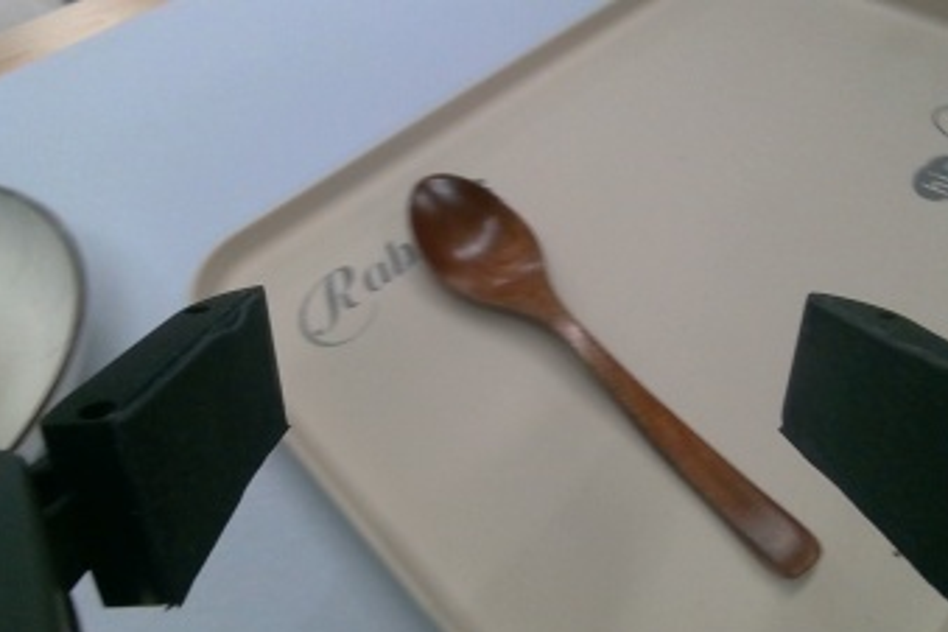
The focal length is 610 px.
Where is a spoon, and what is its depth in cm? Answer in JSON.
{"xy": [476, 244], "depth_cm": 23.2}
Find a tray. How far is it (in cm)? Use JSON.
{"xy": [742, 146], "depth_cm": 27.1}
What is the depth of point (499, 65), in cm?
32.1
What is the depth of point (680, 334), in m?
0.22
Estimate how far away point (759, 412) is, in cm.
20.0
